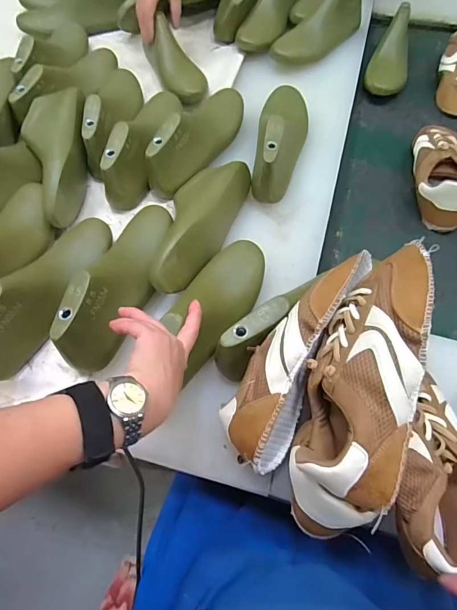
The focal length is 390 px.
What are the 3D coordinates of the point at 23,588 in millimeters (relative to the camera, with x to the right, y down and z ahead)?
(-530, 730, 1005)

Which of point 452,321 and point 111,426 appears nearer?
point 111,426

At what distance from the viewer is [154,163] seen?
1.895ft

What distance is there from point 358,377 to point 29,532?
1118mm

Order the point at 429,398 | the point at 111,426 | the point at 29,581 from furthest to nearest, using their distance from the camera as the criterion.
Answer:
1. the point at 29,581
2. the point at 429,398
3. the point at 111,426

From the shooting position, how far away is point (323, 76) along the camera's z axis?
0.792 meters

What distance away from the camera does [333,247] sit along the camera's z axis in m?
0.636

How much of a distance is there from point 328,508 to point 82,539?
38.09 inches

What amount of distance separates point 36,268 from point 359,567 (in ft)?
1.698

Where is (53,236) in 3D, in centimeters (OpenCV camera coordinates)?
(-26.8, -10.5, 59.6)

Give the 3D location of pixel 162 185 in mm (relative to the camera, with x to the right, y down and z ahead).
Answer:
(-102, -185, 605)

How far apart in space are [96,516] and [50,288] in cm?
86.0

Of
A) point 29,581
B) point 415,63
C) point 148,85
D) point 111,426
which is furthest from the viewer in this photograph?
point 29,581

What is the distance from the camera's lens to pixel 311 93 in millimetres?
757

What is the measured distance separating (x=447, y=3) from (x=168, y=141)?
0.852m

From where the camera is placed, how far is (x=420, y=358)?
329 millimetres

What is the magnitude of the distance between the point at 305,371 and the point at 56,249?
37.3cm

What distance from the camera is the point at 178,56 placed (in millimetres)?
743

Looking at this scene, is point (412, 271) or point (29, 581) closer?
point (412, 271)

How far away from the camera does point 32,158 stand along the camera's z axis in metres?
0.625

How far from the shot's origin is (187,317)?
0.424 metres

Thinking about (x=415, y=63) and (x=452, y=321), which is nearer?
(x=452, y=321)

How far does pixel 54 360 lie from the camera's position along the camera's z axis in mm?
495
